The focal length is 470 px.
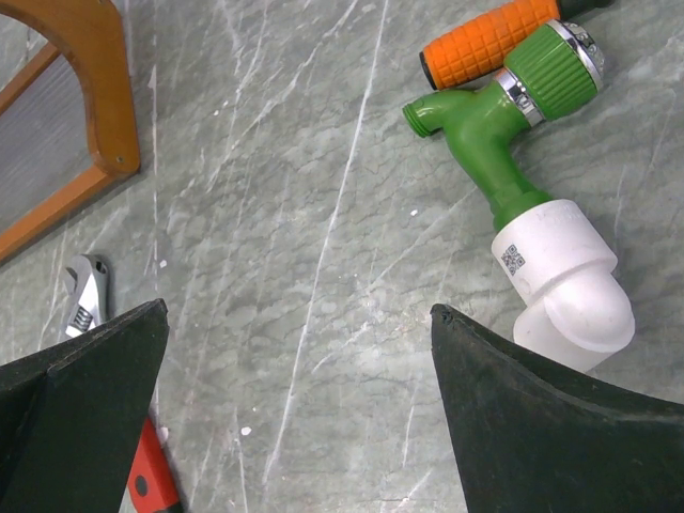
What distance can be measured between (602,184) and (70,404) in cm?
22.2

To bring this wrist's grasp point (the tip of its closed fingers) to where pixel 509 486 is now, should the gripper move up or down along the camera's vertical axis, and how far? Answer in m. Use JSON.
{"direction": "down", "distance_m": 0.026}

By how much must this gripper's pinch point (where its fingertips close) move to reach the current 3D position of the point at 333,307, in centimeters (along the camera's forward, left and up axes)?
(12.5, -1.0, -1.2)

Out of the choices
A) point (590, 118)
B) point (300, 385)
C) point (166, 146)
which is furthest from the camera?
point (166, 146)

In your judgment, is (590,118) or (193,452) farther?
(193,452)

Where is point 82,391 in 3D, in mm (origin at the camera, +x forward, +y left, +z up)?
(94, 55, -28)

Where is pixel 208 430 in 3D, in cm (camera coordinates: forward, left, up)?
(30.8, 9.0, -11.7)

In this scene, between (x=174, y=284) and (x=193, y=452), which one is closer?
(x=193, y=452)

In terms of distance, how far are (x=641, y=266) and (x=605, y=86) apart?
0.278 ft

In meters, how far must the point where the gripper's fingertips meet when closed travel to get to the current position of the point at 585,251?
0.110

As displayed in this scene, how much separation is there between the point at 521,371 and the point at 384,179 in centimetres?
19.0

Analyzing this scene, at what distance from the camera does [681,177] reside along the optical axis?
0.663 feet

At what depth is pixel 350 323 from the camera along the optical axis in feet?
0.877

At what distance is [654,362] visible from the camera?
198mm

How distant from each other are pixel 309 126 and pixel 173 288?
0.513 feet

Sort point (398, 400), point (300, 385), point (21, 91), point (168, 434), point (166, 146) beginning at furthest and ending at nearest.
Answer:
point (21, 91), point (166, 146), point (168, 434), point (300, 385), point (398, 400)

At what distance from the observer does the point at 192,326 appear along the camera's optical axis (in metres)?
0.327

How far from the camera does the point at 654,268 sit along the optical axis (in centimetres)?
20.2

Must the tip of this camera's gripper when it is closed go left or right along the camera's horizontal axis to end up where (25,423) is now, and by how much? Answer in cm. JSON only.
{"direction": "left", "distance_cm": 3.9}

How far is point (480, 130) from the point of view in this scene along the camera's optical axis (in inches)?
8.58

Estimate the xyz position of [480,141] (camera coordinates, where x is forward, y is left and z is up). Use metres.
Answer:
(0.217, -0.063, 0.053)

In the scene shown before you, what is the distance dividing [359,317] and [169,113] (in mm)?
239

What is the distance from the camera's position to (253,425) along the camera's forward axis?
0.291 metres

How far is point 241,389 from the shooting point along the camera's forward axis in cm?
29.9

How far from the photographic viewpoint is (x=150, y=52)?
0.394 metres

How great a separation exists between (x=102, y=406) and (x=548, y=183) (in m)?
0.209

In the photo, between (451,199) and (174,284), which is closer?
(451,199)
